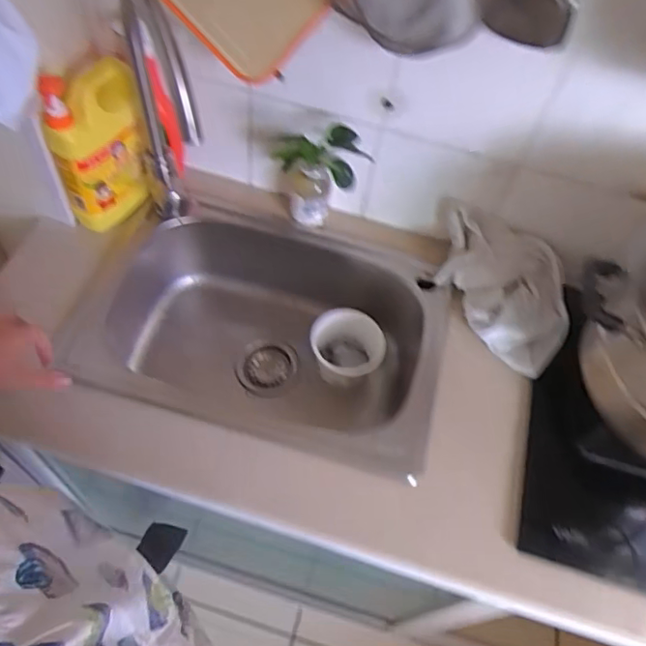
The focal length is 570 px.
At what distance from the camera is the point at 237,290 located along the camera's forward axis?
3.392ft

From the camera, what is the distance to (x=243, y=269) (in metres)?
1.026

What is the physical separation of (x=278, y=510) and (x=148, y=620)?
1.096ft

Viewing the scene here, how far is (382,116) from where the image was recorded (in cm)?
84.9

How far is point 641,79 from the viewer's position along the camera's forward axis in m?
0.661

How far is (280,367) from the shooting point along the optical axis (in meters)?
1.003

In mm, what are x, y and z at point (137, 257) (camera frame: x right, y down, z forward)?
(-313, -110, 964)

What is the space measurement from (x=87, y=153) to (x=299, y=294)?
0.418 m

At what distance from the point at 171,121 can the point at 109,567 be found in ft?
2.304

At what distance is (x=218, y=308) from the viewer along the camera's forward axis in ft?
3.517

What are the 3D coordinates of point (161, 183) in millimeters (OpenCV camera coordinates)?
(-242, -209, 854)

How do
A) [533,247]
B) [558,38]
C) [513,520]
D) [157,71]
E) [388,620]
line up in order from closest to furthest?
[558,38]
[513,520]
[157,71]
[533,247]
[388,620]

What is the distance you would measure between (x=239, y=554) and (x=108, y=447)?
79.6 centimetres

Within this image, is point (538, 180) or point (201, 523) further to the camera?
point (201, 523)

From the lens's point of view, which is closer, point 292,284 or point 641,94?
point 641,94

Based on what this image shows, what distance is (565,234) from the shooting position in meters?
0.866

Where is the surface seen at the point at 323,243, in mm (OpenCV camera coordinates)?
(1, -130, 932)

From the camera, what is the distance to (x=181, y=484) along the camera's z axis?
0.724m

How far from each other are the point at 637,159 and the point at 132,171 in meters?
0.713

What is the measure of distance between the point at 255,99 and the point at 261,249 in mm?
241

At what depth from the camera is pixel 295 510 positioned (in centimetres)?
71.5

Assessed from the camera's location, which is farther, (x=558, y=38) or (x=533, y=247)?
(x=533, y=247)

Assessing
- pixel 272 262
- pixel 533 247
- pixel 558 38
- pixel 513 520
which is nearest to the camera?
pixel 558 38
